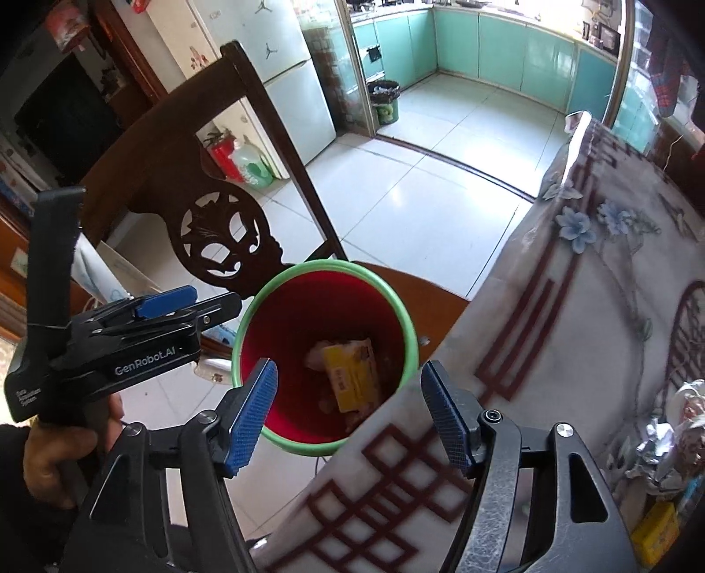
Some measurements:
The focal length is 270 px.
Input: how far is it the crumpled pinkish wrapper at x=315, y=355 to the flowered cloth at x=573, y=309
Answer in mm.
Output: 410 millimetres
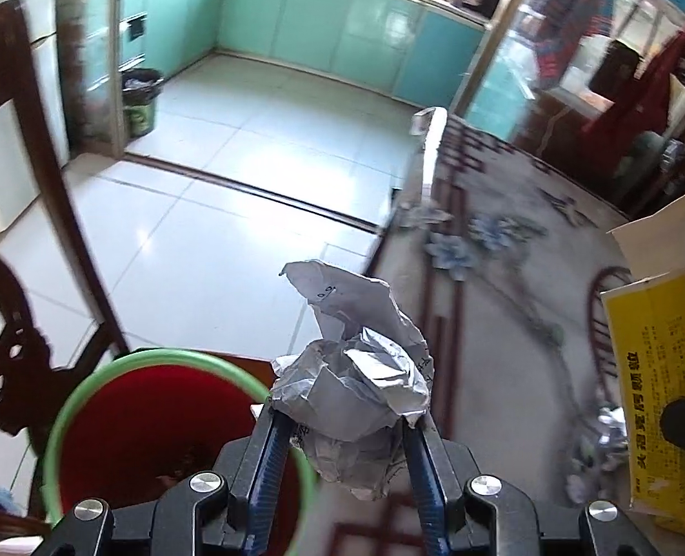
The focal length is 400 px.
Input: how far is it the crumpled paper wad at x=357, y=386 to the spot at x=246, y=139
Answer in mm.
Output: 1864 millimetres
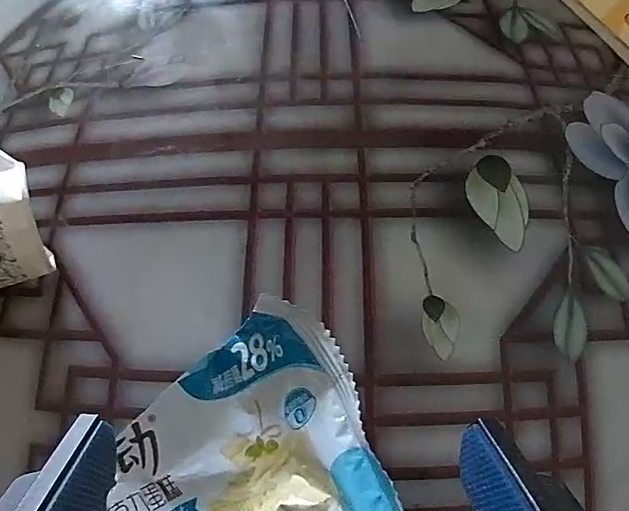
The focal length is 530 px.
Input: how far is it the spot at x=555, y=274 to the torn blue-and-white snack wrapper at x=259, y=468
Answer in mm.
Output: 130 millimetres
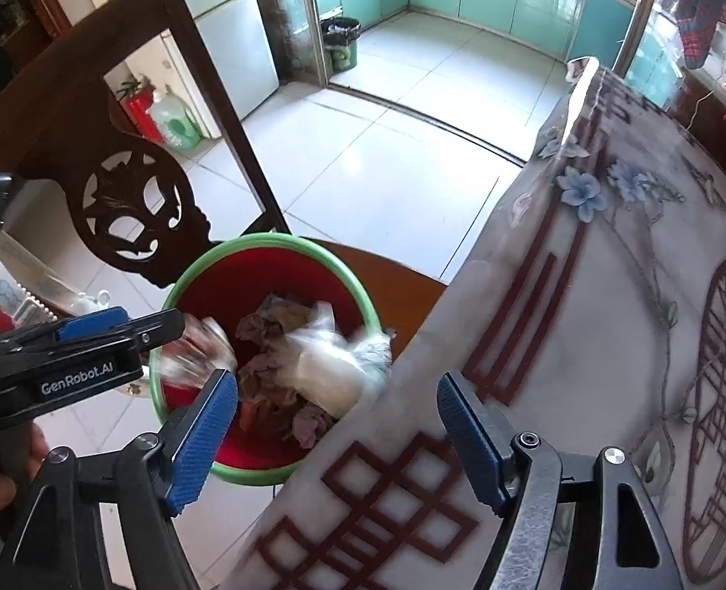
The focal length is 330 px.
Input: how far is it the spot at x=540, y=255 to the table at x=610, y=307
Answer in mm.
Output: 77 millimetres
